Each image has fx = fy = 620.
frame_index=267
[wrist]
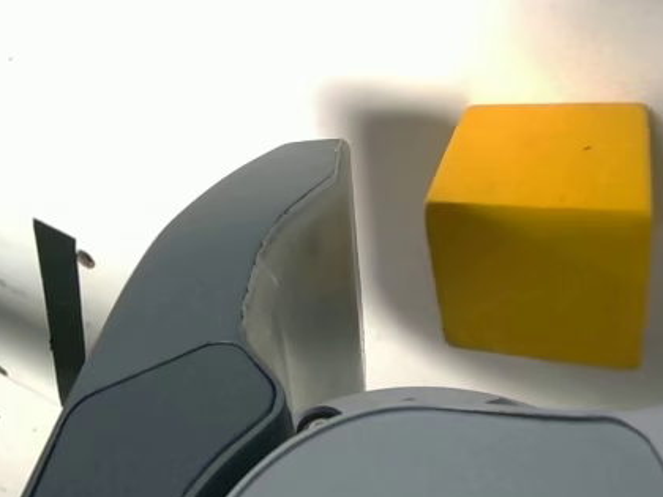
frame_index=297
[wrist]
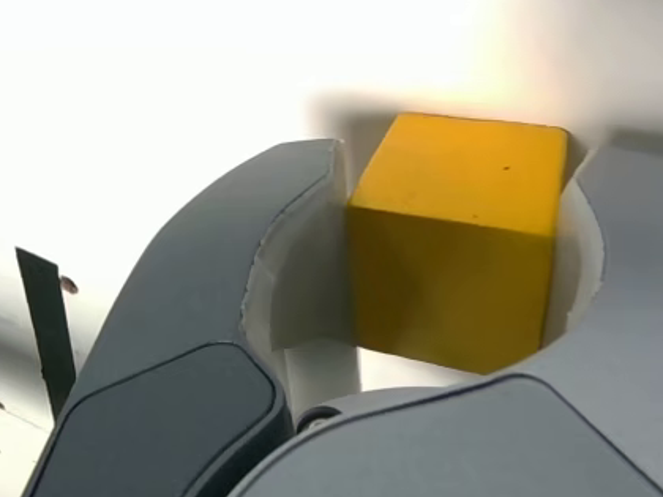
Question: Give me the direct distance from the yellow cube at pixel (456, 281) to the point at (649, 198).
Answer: 37 millimetres

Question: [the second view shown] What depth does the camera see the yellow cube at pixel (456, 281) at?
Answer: 113 millimetres

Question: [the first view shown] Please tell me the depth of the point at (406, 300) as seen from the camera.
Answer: 194 millimetres

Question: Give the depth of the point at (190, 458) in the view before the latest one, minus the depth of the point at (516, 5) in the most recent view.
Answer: -57 millimetres

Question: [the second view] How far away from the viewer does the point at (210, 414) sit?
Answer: 69 millimetres

